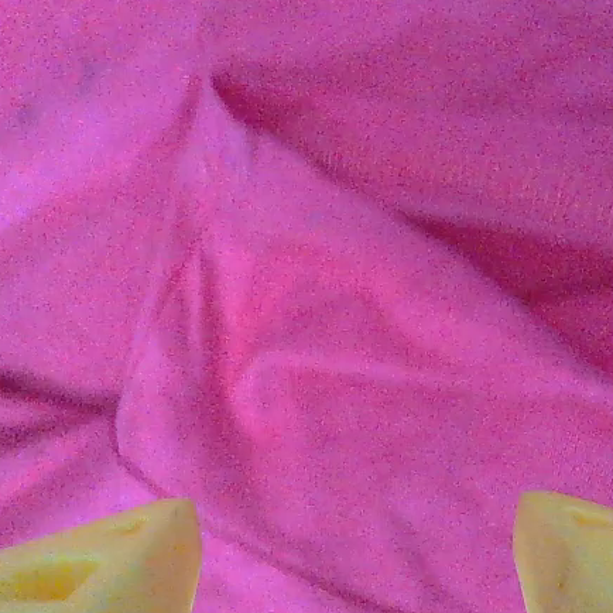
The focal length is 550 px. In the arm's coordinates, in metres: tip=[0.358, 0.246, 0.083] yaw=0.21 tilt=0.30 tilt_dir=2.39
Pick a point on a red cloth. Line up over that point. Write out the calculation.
Red cloth: at (346, 262)
Where the gripper would land: (394, 394)
Offset right in the picture ~ -0.012 m
Offset up in the picture ~ 0.037 m
Picture right, in the arm's axes = (cos(yaw), sin(yaw)) = (cos(0.21), sin(0.21)) = (0.978, 0.208)
Picture up, in the arm's axes = (-sin(yaw), cos(yaw)) = (-0.208, 0.978)
Move = offset right * picture right + offset up * picture up = -0.012 * (0.978, 0.208) + 0.037 * (-0.208, 0.978) = (-0.019, 0.034) m
Target = tip + move = (0.358, 0.246) + (-0.019, 0.034) = (0.339, 0.280) m
Length of the move = sqrt((-0.019)**2 + 0.034**2) = 0.039 m
Lined up before the move (within 0.02 m)? 0.039 >= 0.02, so no
